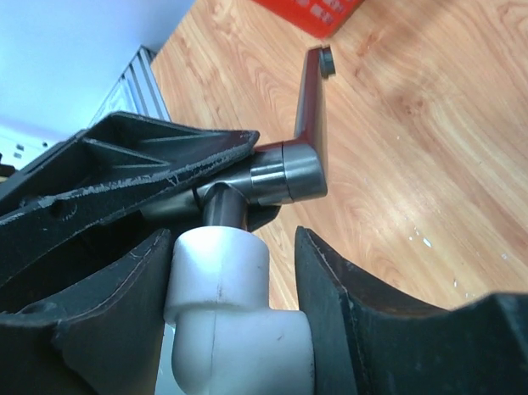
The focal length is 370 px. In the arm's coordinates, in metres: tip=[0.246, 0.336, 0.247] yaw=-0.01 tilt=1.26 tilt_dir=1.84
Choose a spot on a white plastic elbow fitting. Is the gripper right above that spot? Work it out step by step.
White plastic elbow fitting: at (244, 343)
Where the gripper would land: (405, 262)
Offset right in the picture ≈ 0.030 m (measured in the arm's xy plane; from this camera angle, the point appears left of the landing spot)
Offset up in the picture ≈ -0.038 m
Picture right, in the arm's axes = (cos(yaw), sin(yaw)) = (cos(-0.01), sin(-0.01)) = (1.000, -0.010)
Picture up, in the arm's axes = (-sin(yaw), cos(yaw)) = (0.010, 1.000)
Move = offset right · picture right + offset up · picture up = 0.030 · (1.000, -0.010) + (-0.038) · (0.010, 1.000) = (0.030, -0.038) m
Goal = tip + move = (0.246, 0.336) + (0.030, -0.038) = (0.276, 0.298) m
Distance to move = √(0.030² + (-0.038)²) = 0.048 m
Lined up (within 0.02 m)? 0.048 ≥ 0.02, so no
